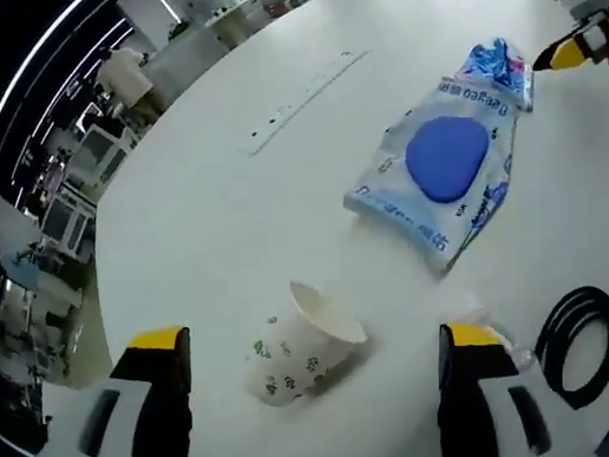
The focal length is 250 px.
The segment joining the blue flowered tissue pack located at (498, 61) and the paper cup located at (301, 348) has a length of 40.2 cm.
Along the camera's viewing axis, the point at (306, 7) is 67.2 cm out.
From the lens, the point at (120, 119) is about 191.1 cm away.
Looking at the white table located at (213, 234) and the paper cup located at (301, 348), the camera sits closer to the paper cup.
In the real scene, the point at (120, 119) and the white table located at (213, 234) are separated by 269.0 cm, point to point.
